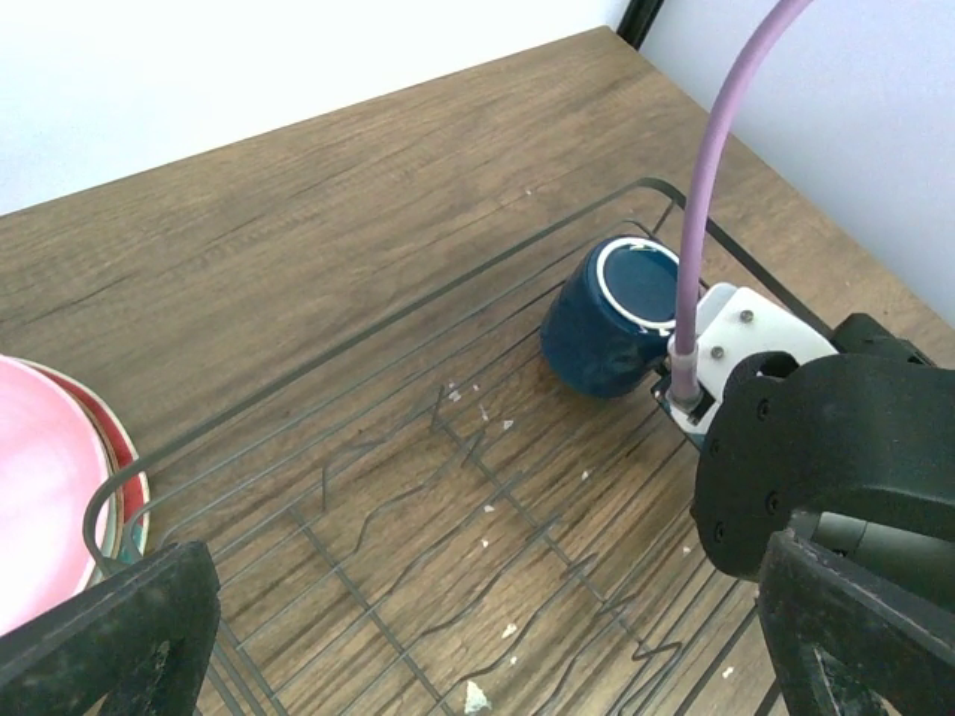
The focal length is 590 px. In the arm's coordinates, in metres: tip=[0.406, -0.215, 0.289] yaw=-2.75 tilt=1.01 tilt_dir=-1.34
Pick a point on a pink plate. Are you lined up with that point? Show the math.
Pink plate: pixel (38, 494)
Where the gripper would land if lowered vertically: (367, 682)
Offset right in the picture ≈ -0.180 m
Offset up in the picture ≈ 0.082 m
Picture right, in the arm's axes = (cos(yaw), sin(yaw)) = (cos(-2.75), sin(-2.75)) = (-0.924, -0.382)
Picture up, in the arm's axes = (-sin(yaw), cos(yaw)) = (0.382, -0.924)
Move = offset right × picture right + offset up × picture up = -0.180 × (-0.924, -0.382) + 0.082 × (0.382, -0.924) = (0.198, -0.007) m
Target = tip + move = (0.406, -0.215) + (0.198, -0.007) = (0.604, -0.222) m
Length of the move = √(0.198² + (-0.007)²) = 0.198 m
Lined up (within 0.02 m)? 0.198 ≥ 0.02, so no
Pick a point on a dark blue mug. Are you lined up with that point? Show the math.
Dark blue mug: pixel (614, 313)
Where the gripper would land if lowered vertically: (367, 682)
Offset right in the picture ≈ 0.116 m
Offset up in the picture ≈ 0.184 m
Picture right, in the arm's axes = (cos(yaw), sin(yaw)) = (cos(-2.75), sin(-2.75)) = (-0.924, -0.382)
Picture up, in the arm's axes = (-sin(yaw), cos(yaw)) = (0.382, -0.924)
Move = offset right × picture right + offset up × picture up = 0.116 × (-0.924, -0.382) + 0.184 × (0.382, -0.924) = (-0.037, -0.214) m
Target = tip + move = (0.406, -0.215) + (-0.037, -0.214) = (0.369, -0.429) m
Length of the move = √((-0.037)² + (-0.214)²) = 0.217 m
Lined up (within 0.02 m)? 0.217 ≥ 0.02, so no
